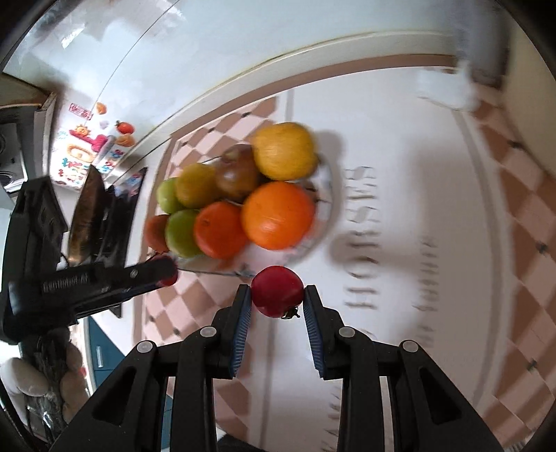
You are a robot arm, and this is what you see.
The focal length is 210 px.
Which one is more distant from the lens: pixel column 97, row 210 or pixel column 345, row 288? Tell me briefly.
I think pixel column 97, row 210.
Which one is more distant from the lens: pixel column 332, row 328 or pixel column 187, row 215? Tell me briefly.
I think pixel column 187, row 215.
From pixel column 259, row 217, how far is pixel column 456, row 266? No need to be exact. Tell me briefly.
roughly 0.18 m
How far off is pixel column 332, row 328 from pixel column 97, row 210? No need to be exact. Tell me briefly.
Roughly 0.57 m.
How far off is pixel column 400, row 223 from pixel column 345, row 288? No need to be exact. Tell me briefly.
Roughly 0.08 m.
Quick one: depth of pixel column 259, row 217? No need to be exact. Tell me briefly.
It's 0.18 m away.
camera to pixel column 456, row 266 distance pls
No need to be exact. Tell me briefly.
I'd estimate 0.14 m.
